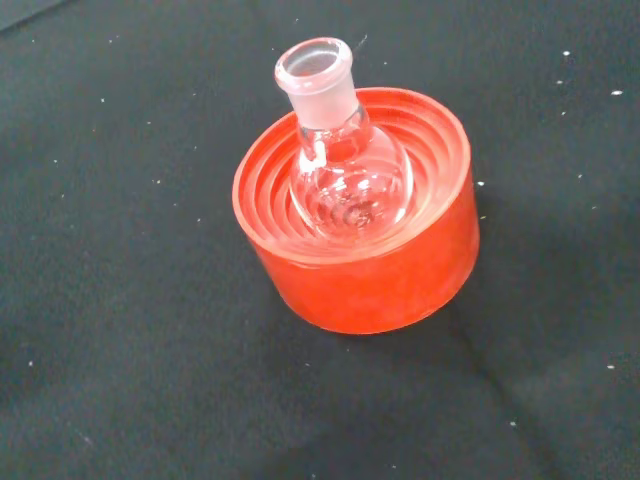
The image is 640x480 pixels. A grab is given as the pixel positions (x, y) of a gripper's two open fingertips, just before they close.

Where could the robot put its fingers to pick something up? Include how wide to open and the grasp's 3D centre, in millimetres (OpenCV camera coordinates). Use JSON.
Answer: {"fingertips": [[244, 138], [397, 72]], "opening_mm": 64, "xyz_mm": [-1, -52, 235]}

